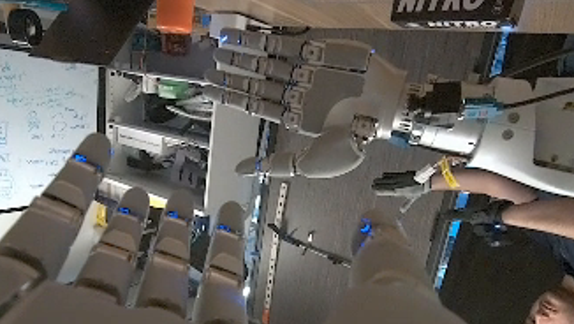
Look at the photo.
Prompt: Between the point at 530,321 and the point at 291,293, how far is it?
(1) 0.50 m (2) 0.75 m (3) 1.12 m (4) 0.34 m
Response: 3

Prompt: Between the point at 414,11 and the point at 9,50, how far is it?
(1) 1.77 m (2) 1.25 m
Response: 1

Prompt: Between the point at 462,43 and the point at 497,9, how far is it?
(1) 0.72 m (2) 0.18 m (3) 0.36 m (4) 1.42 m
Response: 4

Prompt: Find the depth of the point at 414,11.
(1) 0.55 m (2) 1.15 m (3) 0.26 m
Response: 1

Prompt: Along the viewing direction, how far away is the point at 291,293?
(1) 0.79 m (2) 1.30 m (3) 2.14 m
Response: 3

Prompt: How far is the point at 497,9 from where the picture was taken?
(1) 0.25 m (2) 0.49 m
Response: 2

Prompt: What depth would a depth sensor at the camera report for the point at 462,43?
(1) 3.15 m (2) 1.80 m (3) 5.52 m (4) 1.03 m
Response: 2

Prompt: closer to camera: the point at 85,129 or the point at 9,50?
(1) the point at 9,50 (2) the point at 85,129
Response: 1

